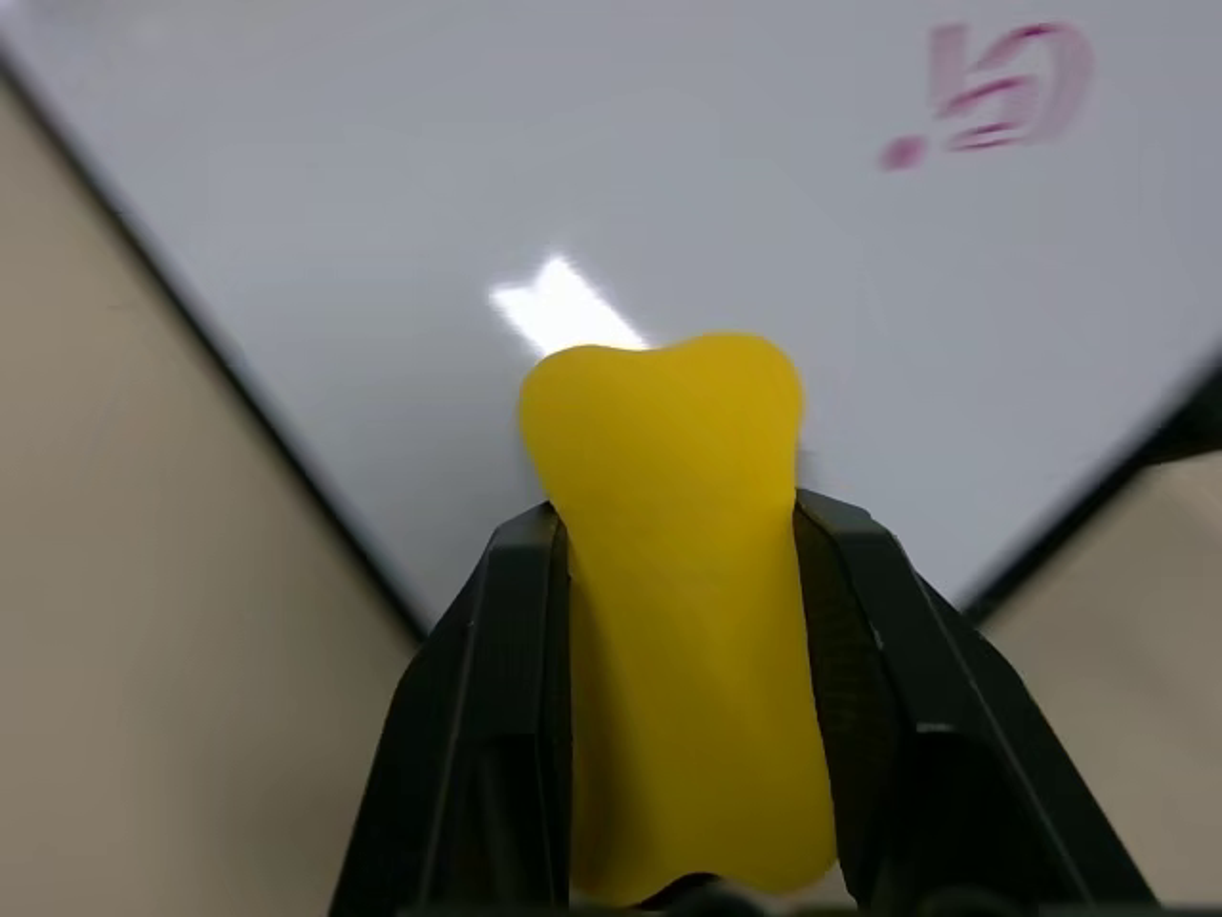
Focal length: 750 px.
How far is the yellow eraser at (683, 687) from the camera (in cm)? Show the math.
True span ~ 6.2 cm
Edges: (656, 351), (699, 872)
Apparent span = sqrt((699 - 656)**2 + (872 - 351)**2) = 523 px
Depth = focal length * true span / apparent span = 750 * 6.2 / 523 = 8.9 cm
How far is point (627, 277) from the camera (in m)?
0.124
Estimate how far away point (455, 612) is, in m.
0.073
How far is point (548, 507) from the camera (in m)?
0.097
